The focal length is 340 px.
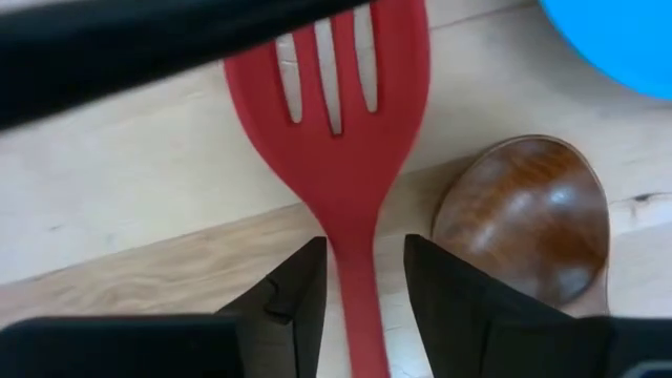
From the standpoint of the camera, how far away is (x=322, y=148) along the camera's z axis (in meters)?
0.105

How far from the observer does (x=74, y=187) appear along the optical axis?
0.387 feet

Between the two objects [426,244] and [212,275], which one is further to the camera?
[212,275]

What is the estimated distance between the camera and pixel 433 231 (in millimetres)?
116

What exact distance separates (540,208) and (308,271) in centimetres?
8.1

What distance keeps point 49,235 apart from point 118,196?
3.1 centimetres

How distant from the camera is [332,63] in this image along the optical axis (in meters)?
0.101

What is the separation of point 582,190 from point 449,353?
0.244 ft

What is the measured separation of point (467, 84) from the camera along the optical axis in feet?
0.365

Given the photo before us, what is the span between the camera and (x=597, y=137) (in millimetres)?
118

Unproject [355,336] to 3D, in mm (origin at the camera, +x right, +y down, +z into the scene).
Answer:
(6, 54, 126)

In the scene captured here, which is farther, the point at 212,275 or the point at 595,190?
the point at 212,275

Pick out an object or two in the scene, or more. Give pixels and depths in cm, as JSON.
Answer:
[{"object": "wooden spoon", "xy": [525, 214], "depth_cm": 11.1}, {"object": "red slotted turner", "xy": [336, 141], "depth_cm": 10.4}]

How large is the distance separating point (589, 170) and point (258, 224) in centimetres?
11.3

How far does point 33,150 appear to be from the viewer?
4.47 inches

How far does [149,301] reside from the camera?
13.3 cm

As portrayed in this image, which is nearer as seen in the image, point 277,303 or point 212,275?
point 277,303

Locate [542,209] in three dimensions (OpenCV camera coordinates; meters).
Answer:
(0.067, 0.006, 0.110)
